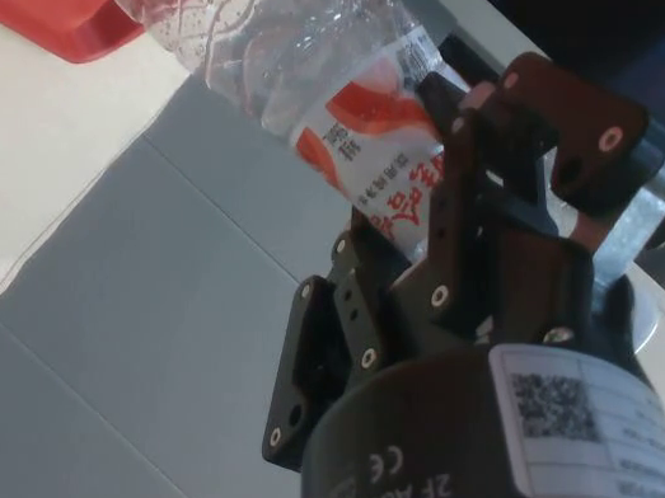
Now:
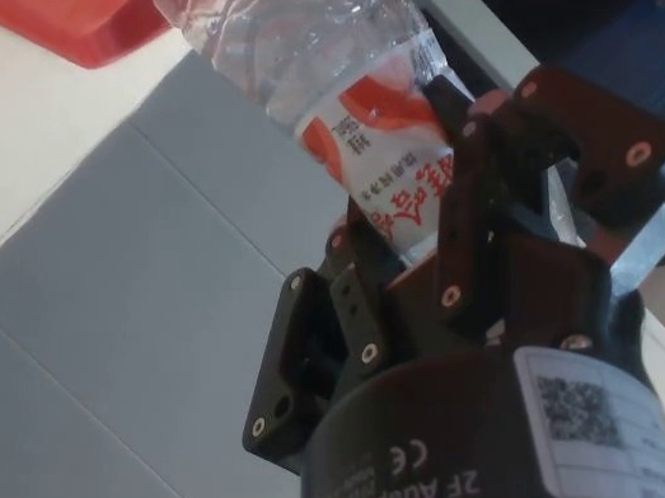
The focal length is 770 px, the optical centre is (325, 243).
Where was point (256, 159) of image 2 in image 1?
[290, 189]
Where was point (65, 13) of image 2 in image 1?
[40, 3]
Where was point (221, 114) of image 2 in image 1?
[255, 147]
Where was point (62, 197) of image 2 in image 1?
[105, 235]
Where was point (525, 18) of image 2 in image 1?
[567, 47]
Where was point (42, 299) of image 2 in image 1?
[87, 335]
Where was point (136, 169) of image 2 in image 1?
[174, 205]
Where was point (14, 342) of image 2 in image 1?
[62, 379]
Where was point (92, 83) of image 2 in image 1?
[90, 89]
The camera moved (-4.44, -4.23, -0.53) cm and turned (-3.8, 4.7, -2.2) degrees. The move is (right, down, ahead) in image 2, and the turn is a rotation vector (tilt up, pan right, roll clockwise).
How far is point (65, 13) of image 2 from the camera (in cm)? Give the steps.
Match in image 1: (40, 3)
Lens distortion: small
Without the rotation = (40, 3) rotated by (3.8, -4.7, 2.2) degrees = (-31, -77)
Parallax in x = -31 - 65 = -96 px
Pixels from centre = -31 - 325 = -356 px
Depth = (focal length * move right - pixels from centre * move ahead) / parallax = (770 * (-4.44) - (-356) * (-0.53)) / (-96) = (-3418.8 - 188.68) / (-96) = -3607.48 / (-96) = 37.6 cm
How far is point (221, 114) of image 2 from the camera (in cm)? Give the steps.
Match in image 1: (255, 147)
Lens distortion: small
Without the rotation = (255, 147) rotated by (3.8, -4.7, 2.2) degrees = (194, 89)
Parallax in x = 194 - 221 = -27 px
Pixels from centre = 194 - 325 = -131 px
Depth = (focal length * move right - pixels from centre * move ahead) / parallax = (770 * (-4.44) - (-131) * (-0.53)) / (-27) = (-3418.8 - 69.43) / (-27) = -3488.23 / (-27) = 129.2 cm
